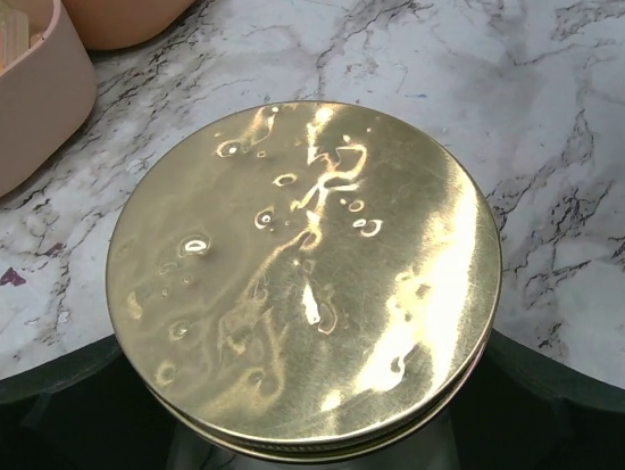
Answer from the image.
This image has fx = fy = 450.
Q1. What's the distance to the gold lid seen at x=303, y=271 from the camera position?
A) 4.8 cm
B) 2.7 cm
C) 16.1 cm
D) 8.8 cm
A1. D)

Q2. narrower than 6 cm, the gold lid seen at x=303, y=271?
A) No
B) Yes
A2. A)

